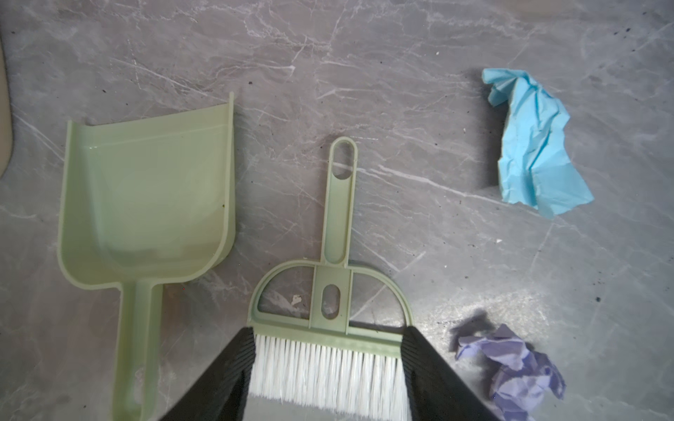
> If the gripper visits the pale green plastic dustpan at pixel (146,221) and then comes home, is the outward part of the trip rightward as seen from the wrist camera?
no
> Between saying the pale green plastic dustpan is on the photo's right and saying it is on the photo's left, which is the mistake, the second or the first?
the first
